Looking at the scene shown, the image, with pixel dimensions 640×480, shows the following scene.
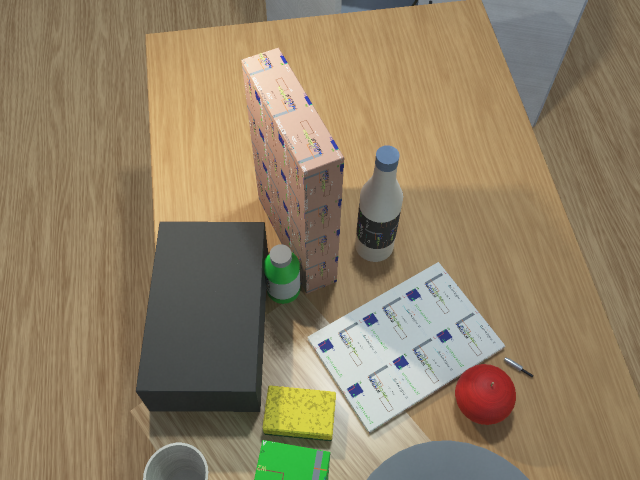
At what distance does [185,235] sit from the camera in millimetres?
995

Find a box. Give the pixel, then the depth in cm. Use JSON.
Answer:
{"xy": [295, 167], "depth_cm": 80.7}

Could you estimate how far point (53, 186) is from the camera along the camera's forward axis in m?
1.874

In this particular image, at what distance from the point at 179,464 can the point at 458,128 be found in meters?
0.711

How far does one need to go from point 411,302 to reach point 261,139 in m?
0.325

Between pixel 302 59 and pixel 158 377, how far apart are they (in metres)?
0.668

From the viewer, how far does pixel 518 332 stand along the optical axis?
1.017 metres

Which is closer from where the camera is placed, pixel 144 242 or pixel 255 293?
pixel 255 293

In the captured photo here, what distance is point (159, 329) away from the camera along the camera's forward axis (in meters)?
0.922

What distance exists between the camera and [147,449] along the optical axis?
5.005 ft

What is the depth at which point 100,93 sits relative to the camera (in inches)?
80.33

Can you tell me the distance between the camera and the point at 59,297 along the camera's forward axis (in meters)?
1.709

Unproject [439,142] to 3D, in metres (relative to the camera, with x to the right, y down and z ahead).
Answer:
(0.204, -0.166, 1.192)

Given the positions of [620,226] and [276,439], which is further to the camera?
[620,226]

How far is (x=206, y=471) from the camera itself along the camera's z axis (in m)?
0.832

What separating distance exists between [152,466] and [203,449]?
0.097 m

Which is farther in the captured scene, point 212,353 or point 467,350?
point 467,350

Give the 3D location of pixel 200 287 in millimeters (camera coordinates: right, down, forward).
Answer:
(-163, 65, 954)
